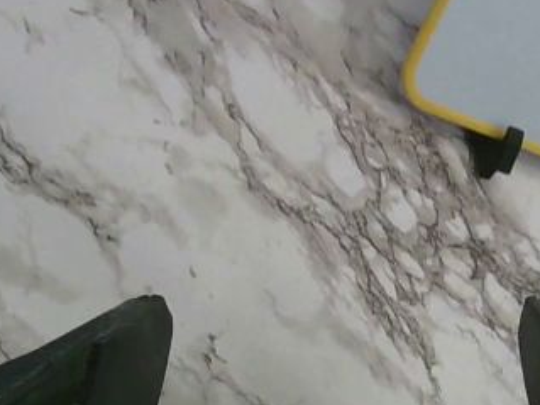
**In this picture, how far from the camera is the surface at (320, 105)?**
about 15.9 inches

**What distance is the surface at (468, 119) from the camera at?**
about 16.5 inches

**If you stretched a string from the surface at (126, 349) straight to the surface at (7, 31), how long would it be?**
about 10.0 inches

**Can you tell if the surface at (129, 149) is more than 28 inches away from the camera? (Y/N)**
N

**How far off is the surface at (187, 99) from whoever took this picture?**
about 14.4 inches

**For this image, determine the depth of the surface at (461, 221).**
about 16.7 inches

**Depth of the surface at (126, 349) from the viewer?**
about 5.0 inches

